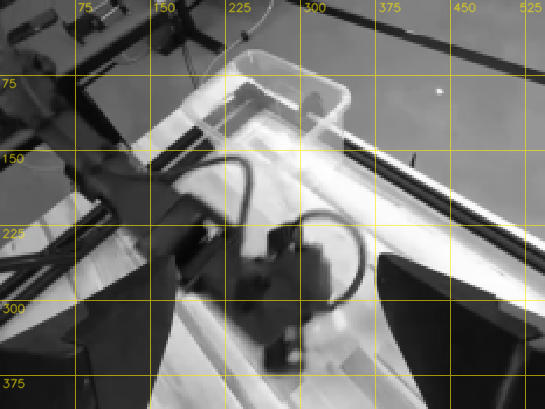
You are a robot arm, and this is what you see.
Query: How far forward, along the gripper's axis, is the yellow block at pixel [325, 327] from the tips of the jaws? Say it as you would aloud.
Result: Thirty-one centimetres
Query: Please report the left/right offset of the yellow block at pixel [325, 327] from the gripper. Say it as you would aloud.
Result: Ten centimetres to the right
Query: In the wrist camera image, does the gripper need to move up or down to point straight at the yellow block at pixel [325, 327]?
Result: Down
